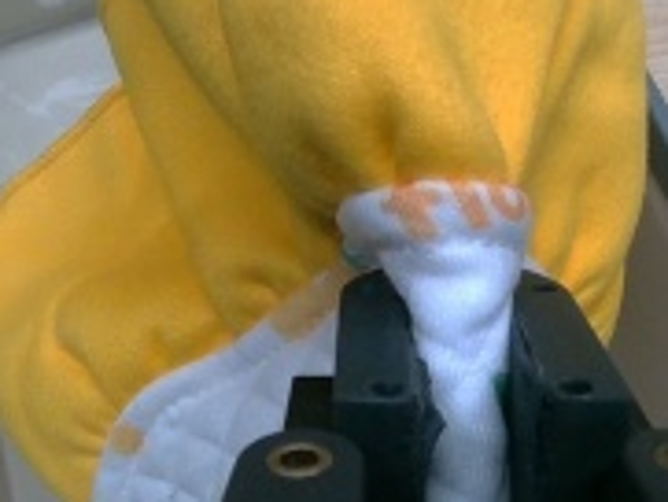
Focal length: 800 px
Q: Of the two, the surface at (178, 293) and the surface at (352, 415), which is closest to the camera?
A: the surface at (352, 415)
Q: Can you tell how far the surface at (662, 68) is from the camera (inches)?
A: 11 inches
Q: What's the depth to the surface at (396, 352) (inches)?
A: 3 inches
Q: In this picture, how far from the camera is the surface at (289, 315) (inches)?
A: 5 inches
Q: the depth at the surface at (655, 470) (inches)?
A: 3 inches
